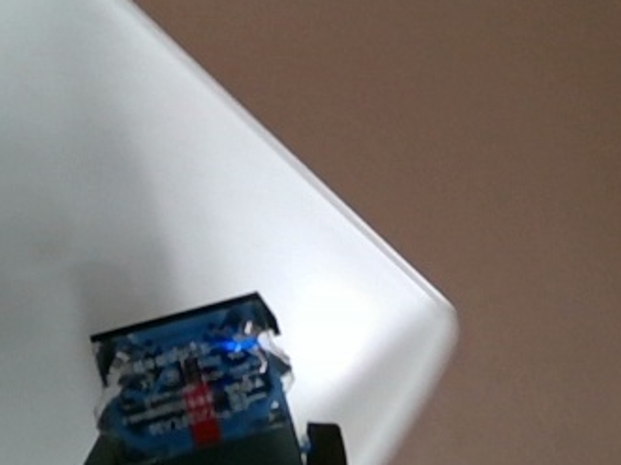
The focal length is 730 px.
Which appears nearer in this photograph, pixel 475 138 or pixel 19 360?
pixel 19 360

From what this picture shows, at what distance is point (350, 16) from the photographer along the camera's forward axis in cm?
49.5

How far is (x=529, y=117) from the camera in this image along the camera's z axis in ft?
1.648

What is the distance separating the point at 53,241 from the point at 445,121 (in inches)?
11.80

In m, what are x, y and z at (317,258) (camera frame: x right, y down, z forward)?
(0.002, 0.010, 0.292)

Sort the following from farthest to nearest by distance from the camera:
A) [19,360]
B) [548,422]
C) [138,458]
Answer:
[548,422] > [19,360] > [138,458]

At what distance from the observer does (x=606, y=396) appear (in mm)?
498

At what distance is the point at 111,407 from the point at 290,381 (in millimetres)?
35

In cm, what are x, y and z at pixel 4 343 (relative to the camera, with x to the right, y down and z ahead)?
(-12.0, 4.3, 28.1)

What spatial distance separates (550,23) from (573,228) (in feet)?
0.469

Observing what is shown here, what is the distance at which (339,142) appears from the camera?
1.615 ft

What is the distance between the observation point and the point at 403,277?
296mm

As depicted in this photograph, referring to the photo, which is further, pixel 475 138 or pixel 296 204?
pixel 475 138

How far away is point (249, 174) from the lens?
290mm

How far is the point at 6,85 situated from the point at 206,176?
8.7 cm

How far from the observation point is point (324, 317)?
292mm

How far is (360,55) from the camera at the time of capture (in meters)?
0.494

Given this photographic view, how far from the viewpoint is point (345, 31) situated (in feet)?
1.621

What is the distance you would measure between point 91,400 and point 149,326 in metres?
0.153

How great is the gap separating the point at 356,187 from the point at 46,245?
25.2 cm

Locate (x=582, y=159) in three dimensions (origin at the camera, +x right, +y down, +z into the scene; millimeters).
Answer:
(185, -50, 504)

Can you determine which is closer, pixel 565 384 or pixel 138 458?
pixel 138 458

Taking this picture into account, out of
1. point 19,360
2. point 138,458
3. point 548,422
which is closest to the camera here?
point 138,458
